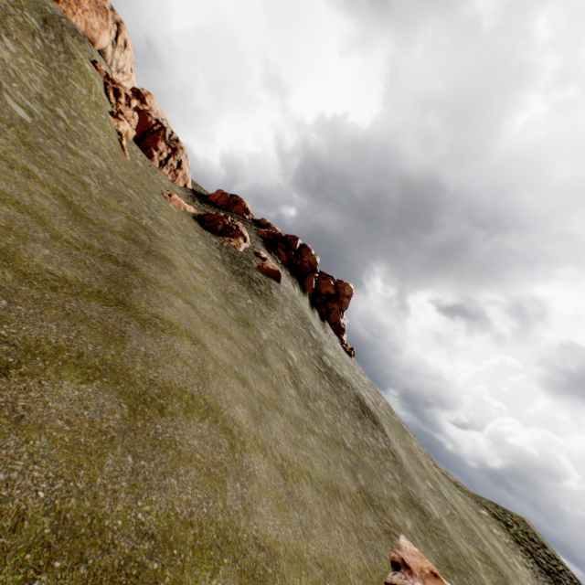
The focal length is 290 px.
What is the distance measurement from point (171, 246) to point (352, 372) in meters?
28.3

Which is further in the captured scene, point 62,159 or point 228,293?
point 228,293

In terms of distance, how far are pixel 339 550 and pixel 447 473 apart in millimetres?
47002

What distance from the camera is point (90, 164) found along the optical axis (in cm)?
1748

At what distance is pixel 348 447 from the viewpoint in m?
18.2

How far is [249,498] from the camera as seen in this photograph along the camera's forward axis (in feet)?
24.2

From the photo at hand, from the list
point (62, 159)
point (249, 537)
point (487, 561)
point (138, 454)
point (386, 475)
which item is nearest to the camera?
point (138, 454)

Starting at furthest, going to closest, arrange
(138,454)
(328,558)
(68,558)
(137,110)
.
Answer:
1. (137,110)
2. (328,558)
3. (138,454)
4. (68,558)

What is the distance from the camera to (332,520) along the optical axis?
1112 cm

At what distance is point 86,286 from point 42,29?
26318 millimetres

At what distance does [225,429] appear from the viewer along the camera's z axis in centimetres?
838

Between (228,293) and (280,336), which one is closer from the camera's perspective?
(228,293)

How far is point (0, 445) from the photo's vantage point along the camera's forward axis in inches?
166

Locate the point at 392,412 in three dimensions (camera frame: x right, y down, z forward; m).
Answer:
(13.14, 15.78, 38.41)

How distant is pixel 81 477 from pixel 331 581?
7.75 meters

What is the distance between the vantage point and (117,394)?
20.8 feet

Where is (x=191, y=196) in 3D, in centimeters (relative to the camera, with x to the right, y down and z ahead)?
(-1376, -1314, 3984)

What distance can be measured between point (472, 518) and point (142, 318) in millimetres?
38378

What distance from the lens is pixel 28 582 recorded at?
3.55m

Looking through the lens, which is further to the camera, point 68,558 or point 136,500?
point 136,500

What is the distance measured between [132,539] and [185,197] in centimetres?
3734

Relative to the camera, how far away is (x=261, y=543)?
22.0 feet

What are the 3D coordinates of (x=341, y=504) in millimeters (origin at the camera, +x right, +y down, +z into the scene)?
(2147, 9292, 12844)
